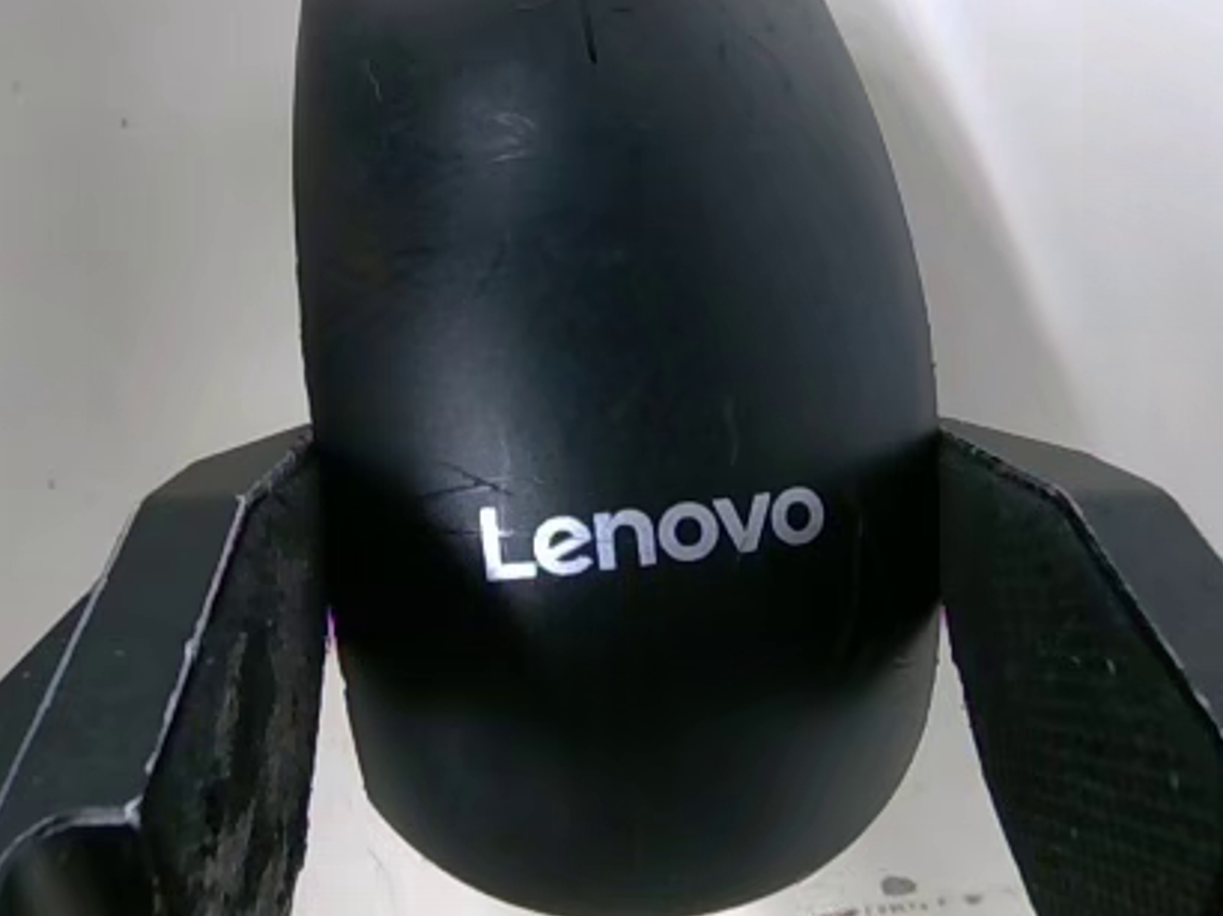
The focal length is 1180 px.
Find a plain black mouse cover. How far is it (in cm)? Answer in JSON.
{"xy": [618, 365], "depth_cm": 8.5}
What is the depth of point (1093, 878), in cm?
6.8
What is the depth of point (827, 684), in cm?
8.4
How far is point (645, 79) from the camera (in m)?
0.10
